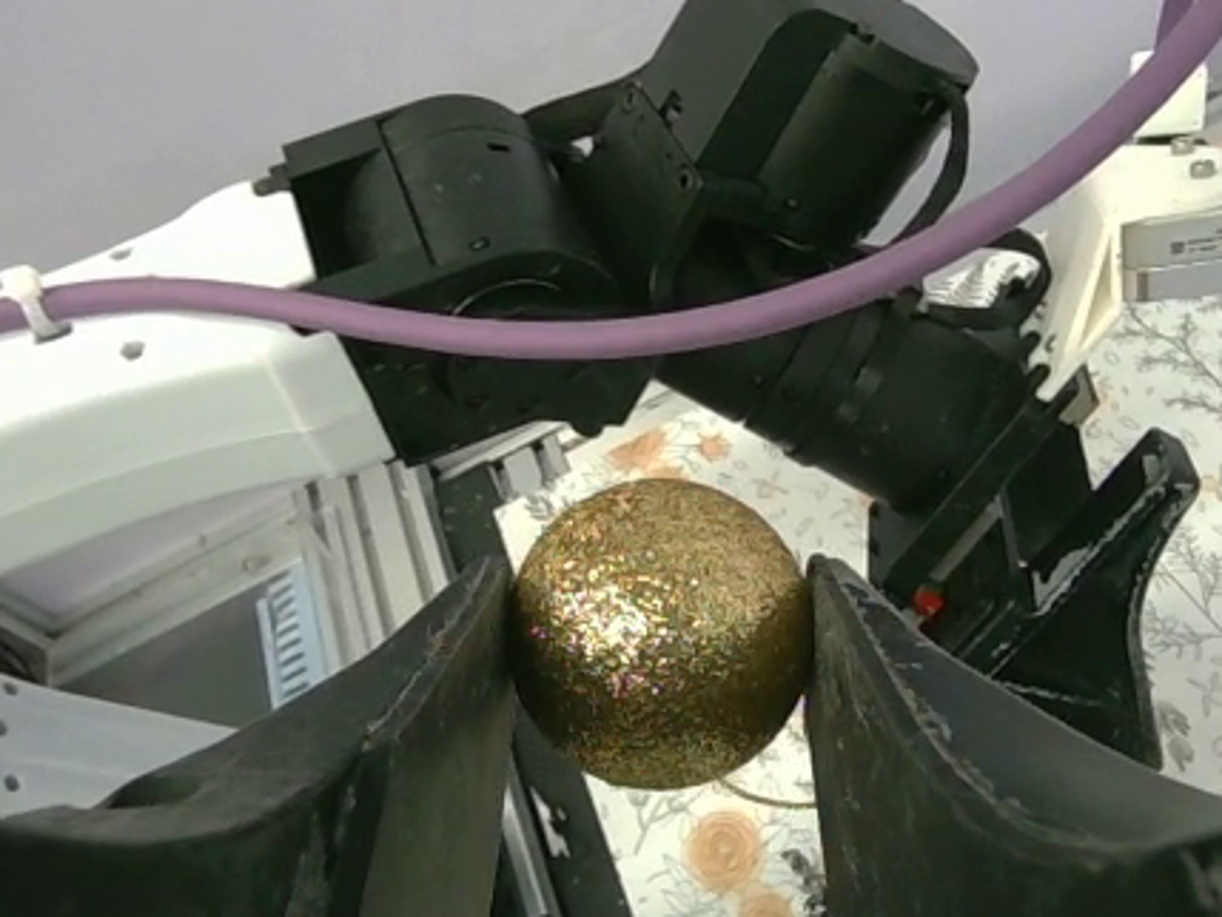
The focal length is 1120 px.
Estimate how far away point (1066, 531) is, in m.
0.285
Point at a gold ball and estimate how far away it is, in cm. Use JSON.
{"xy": [665, 610], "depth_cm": 12.2}
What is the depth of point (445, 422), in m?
0.269
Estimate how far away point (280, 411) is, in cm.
25.2
